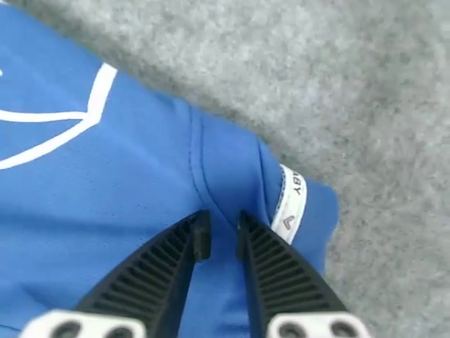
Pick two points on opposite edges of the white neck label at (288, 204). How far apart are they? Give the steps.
True span: about 1.1 cm
Edge pixels: (277, 203), (304, 207)
Span in pixels = sqrt((304 - 277)^2 + (207 - 203)^2) = 27 px
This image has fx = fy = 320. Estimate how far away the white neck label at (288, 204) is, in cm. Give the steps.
Distance = focal length * true span / span in pixels = 320 * 1.1 / 27 = 13.0 cm
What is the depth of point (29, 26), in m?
0.105
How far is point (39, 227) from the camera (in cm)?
11.7
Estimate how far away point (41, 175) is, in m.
0.114
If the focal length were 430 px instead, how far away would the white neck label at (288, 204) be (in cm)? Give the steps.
Distance = focal length * true span / span in pixels = 430 * 1.1 / 27 = 17.5 cm
